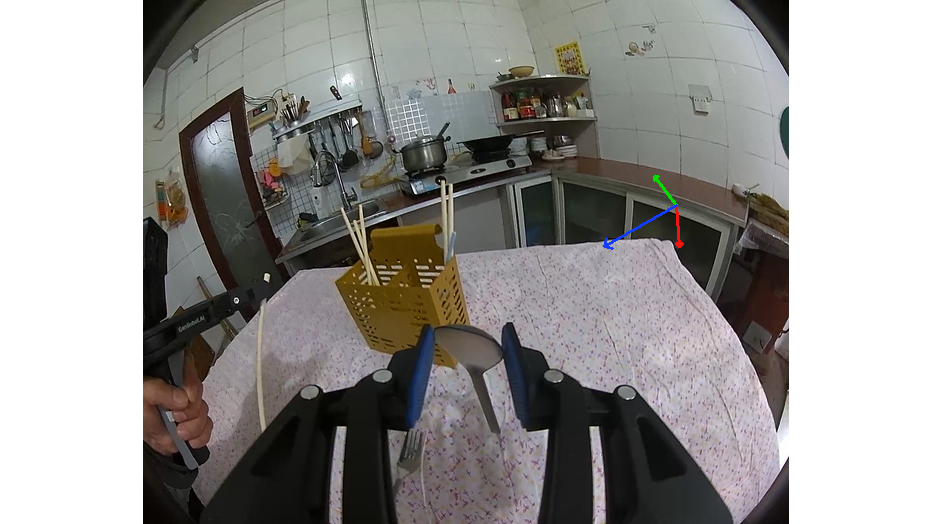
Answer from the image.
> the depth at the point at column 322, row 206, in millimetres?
1341
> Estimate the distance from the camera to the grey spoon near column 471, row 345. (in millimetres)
115
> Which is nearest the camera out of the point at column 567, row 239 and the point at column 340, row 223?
point at column 340, row 223
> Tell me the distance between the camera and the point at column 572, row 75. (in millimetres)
1222
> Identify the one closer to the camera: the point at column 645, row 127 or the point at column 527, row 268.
point at column 527, row 268
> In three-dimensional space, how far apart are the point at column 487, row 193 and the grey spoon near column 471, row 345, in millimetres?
1253
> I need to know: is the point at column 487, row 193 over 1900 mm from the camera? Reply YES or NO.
NO.
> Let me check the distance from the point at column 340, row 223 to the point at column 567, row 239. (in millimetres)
1330
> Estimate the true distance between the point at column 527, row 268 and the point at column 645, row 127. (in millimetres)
1462
